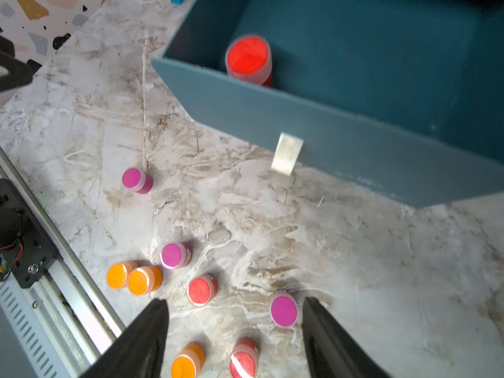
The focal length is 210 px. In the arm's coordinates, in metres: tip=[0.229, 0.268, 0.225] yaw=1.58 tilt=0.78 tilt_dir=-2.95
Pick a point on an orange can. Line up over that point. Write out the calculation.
Orange can: at (190, 360)
Spot straight below the gripper: (262, 275)
Gap right in the picture: about -0.086 m
Gap up in the picture: about -0.086 m
Picture right, in the arm's axes = (cos(yaw), sin(yaw)) = (cos(1.58), sin(1.58)) = (-0.009, 1.000)
Picture up, in the arm's axes = (-sin(yaw), cos(yaw)) = (-1.000, -0.009)
Move = gap right * picture right + gap up * picture up = -0.086 * (-0.009, 1.000) + (-0.086) * (-1.000, -0.009) = (0.087, -0.085) m
New position = tip + move = (0.229, 0.268) + (0.087, -0.085) = (0.316, 0.183) m
Distance to move = sqrt(0.087^2 + (-0.085)^2) = 0.122 m
Already lined up (within 0.02 m)? 0.122 >= 0.02, so no
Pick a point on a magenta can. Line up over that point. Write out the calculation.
Magenta can: at (137, 180)
Spot straight below the gripper: (262, 275)
Gap right in the picture: about -0.180 m
Gap up in the picture: about 0.124 m
Picture right, in the arm's axes = (cos(yaw), sin(yaw)) = (cos(1.58), sin(1.58)) = (-0.009, 1.000)
Picture up, in the arm's axes = (-sin(yaw), cos(yaw)) = (-1.000, -0.009)
Move = gap right * picture right + gap up * picture up = -0.180 * (-0.009, 1.000) + 0.124 * (-1.000, -0.009) = (-0.122, -0.181) m
New position = tip + move = (0.229, 0.268) + (-0.122, -0.181) = (0.107, 0.087) m
Distance to move = sqrt((-0.122)^2 + (-0.181)^2) = 0.218 m
Already lined up (within 0.02 m)? 0.218 >= 0.02, so no
